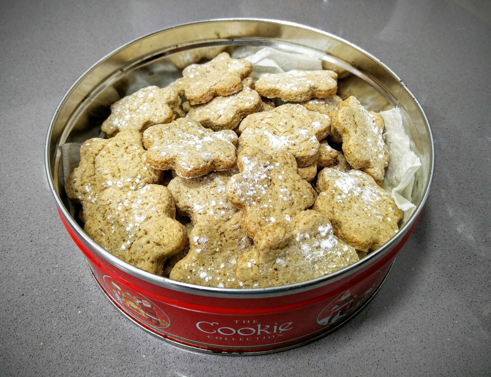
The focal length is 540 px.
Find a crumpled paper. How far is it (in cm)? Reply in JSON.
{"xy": [399, 161], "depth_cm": 31.0}
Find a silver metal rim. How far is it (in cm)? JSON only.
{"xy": [212, 289], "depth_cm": 22.5}
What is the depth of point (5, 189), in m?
0.36
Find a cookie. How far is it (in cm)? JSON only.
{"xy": [293, 252], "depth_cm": 25.0}
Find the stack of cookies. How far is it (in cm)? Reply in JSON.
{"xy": [237, 177], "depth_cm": 26.2}
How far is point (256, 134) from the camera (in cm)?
29.5
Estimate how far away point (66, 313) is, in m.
0.30
